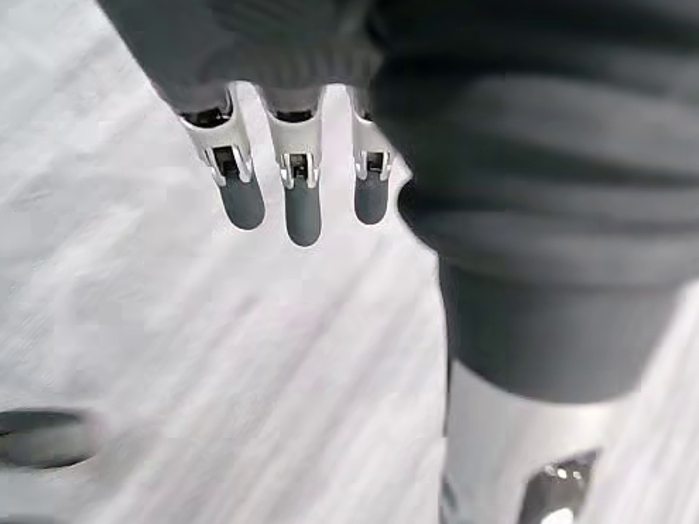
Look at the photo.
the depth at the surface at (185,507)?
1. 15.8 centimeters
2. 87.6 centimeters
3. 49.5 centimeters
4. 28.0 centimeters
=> 3.
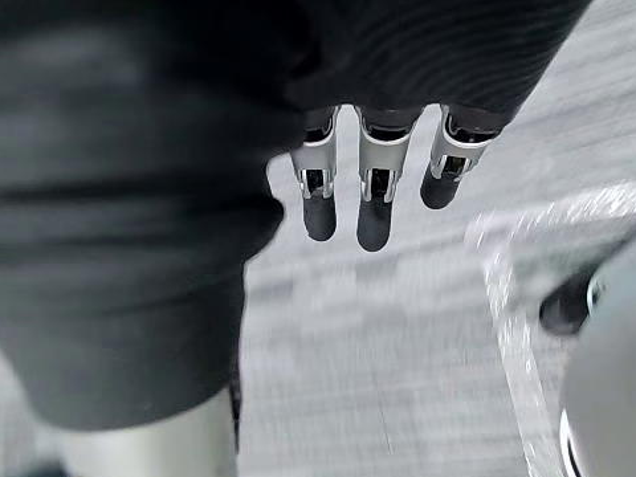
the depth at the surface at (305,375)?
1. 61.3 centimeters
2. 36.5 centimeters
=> 1.
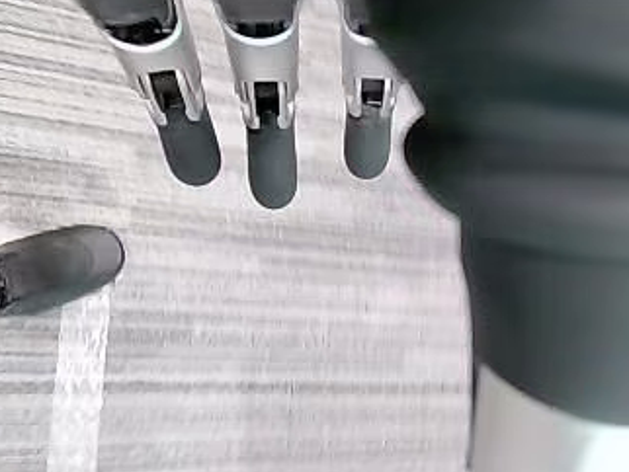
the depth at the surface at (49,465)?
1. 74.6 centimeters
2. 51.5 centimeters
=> 2.
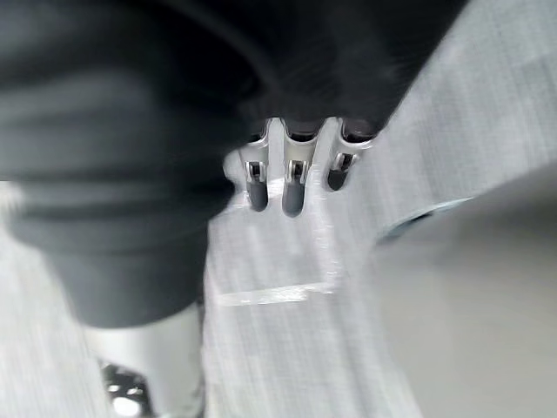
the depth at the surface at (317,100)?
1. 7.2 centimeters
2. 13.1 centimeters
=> 1.
